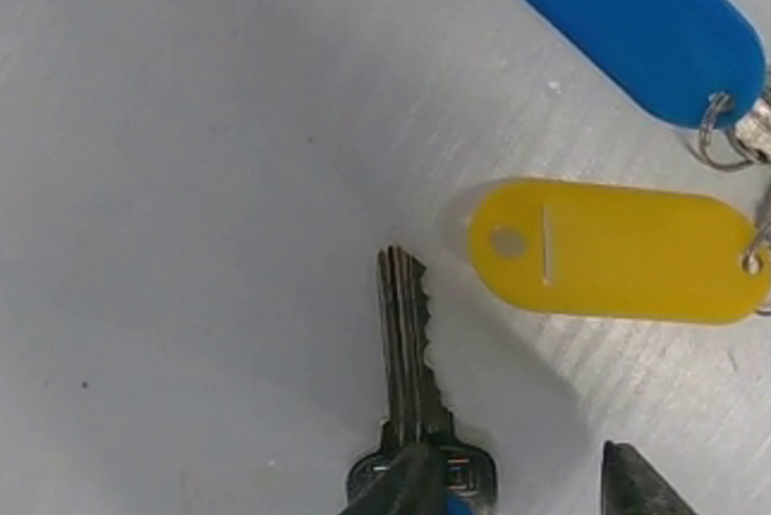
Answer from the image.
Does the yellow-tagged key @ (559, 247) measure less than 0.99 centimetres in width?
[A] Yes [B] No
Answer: B
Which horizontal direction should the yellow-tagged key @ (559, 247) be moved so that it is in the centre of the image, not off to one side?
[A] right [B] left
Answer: B
